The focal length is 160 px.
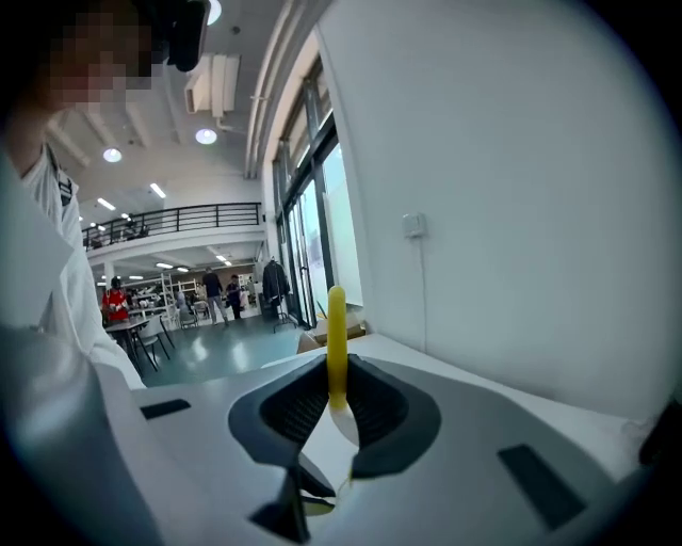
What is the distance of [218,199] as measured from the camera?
386.1cm

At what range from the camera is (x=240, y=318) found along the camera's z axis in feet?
15.230

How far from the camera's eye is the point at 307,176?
2.158 metres

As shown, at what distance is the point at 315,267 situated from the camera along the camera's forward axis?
2.302m

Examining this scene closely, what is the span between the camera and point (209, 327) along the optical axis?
392.1 centimetres

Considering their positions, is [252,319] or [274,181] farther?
[252,319]

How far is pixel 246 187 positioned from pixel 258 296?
3387 millimetres

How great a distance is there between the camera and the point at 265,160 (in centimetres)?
381.5

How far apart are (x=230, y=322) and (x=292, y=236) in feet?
11.339

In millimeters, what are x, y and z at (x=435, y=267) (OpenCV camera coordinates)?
(345, -33, 532)

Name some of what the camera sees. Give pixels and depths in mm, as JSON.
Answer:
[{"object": "yellow end cap", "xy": [337, 319], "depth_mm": 99}]

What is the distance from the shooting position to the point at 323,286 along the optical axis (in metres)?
2.168

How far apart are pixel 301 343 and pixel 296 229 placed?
7.456ft

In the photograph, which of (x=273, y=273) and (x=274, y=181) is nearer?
(x=273, y=273)

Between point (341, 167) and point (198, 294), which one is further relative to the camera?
point (198, 294)

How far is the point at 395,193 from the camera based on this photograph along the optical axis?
623 millimetres

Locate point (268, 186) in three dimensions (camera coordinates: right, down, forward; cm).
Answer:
(-195.9, -247.0, 386.0)

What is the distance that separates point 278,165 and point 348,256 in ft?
13.062
